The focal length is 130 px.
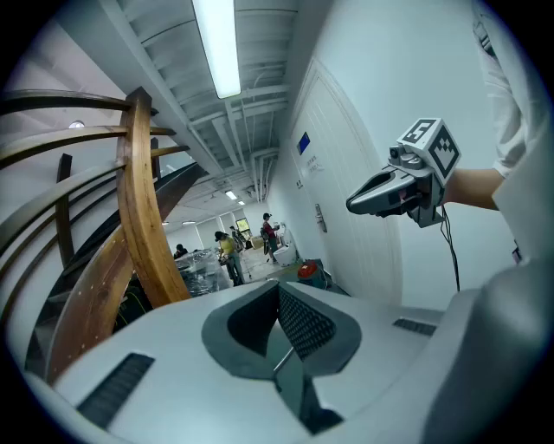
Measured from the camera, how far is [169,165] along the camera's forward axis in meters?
2.448

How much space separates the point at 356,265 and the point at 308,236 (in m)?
1.210

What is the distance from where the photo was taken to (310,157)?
122.3cm

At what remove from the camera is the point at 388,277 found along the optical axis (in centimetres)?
71.4

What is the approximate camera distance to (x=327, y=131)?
2.716ft

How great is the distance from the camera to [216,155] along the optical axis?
7.161 ft

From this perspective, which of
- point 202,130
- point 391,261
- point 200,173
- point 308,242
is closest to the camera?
point 391,261

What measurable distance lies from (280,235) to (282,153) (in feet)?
9.127

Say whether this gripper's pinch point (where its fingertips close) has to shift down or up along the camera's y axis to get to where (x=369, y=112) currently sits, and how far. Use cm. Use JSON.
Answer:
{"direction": "up", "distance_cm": 59.4}

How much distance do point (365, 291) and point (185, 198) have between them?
14.262 ft

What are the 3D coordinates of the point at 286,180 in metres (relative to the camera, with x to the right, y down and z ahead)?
(0.191, -0.716, 2.345)

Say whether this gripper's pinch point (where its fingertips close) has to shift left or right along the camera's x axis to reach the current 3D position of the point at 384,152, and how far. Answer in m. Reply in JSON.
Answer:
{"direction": "right", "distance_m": 0.528}

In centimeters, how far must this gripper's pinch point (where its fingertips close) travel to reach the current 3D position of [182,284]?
75.0

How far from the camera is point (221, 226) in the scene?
4816mm

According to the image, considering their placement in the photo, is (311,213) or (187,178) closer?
(187,178)

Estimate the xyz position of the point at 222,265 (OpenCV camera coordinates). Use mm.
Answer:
(-1224, 1038, 2718)

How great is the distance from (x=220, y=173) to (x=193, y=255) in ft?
6.156

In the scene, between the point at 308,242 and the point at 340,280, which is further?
the point at 308,242

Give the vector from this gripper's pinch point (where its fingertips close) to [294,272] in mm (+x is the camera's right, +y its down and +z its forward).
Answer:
(376, 1070, 2521)

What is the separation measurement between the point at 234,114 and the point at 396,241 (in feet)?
5.815

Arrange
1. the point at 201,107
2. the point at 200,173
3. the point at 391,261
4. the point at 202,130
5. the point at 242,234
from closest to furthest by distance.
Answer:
the point at 391,261 < the point at 201,107 < the point at 202,130 < the point at 200,173 < the point at 242,234

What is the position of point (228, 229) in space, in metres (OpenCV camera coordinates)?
(-1.823, 0.367, 4.732)

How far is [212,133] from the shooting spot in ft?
5.155

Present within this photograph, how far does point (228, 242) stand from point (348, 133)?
331.0 cm

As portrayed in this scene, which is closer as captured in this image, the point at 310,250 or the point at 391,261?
the point at 391,261

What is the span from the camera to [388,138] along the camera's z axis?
0.442 metres

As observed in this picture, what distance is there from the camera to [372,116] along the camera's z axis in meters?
0.458
